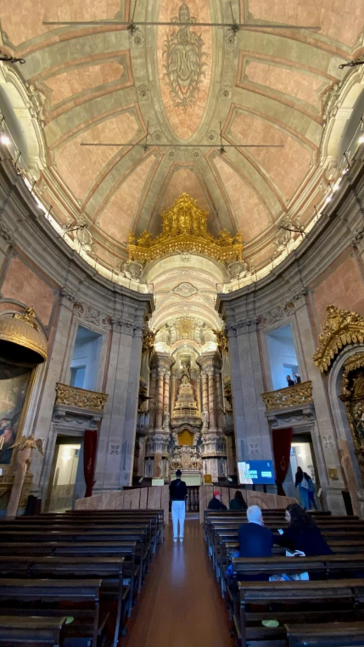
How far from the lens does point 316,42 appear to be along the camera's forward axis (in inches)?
381

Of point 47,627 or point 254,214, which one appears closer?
point 47,627

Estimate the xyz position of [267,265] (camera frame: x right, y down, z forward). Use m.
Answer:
(3.84, -2.59, 13.53)

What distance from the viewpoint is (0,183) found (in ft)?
25.7

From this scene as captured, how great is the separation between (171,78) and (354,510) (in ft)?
53.0

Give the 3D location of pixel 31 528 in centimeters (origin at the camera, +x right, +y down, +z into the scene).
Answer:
(-214, 292, 432)

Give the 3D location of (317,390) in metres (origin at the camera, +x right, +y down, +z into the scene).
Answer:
(4.18, 2.05, 9.22)

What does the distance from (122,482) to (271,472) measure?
4965 millimetres

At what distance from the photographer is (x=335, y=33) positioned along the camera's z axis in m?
9.19

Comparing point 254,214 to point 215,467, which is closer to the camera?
point 254,214

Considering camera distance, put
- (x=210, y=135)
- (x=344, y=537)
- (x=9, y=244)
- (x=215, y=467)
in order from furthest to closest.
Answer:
1. (x=215, y=467)
2. (x=210, y=135)
3. (x=9, y=244)
4. (x=344, y=537)

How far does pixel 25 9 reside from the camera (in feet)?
29.5

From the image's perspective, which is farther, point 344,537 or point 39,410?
point 39,410

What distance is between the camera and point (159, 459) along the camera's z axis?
2084 centimetres

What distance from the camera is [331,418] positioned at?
858 centimetres

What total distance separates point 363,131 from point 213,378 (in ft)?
61.5

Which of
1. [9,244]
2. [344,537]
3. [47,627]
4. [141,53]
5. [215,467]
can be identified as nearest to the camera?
[47,627]

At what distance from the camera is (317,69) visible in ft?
33.0

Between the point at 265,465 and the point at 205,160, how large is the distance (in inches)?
532

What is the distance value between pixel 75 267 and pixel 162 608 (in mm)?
10138

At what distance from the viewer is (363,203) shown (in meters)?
7.77

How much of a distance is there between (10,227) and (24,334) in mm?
3014

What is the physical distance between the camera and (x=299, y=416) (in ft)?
32.4
